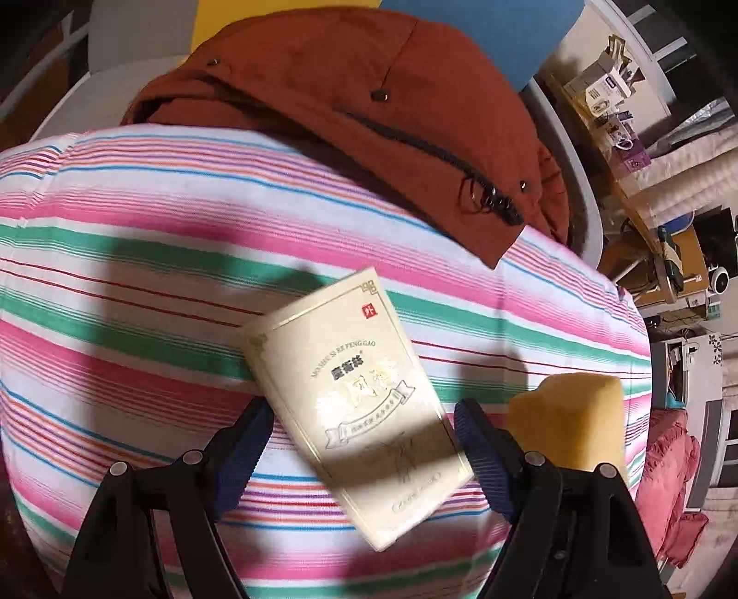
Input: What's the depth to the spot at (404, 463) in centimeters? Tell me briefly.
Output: Its depth is about 8.8 centimetres.
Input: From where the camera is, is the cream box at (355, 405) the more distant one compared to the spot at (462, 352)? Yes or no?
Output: No.
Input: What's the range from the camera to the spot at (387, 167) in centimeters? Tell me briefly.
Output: About 13.3 centimetres from the camera.
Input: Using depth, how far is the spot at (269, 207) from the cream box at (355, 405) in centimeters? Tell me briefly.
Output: The distance is about 10.8 centimetres.
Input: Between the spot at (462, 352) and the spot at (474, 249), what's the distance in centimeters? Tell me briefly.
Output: My estimate is 6.5 centimetres.
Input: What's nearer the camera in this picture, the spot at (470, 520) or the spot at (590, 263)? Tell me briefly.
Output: Going with the spot at (470, 520).
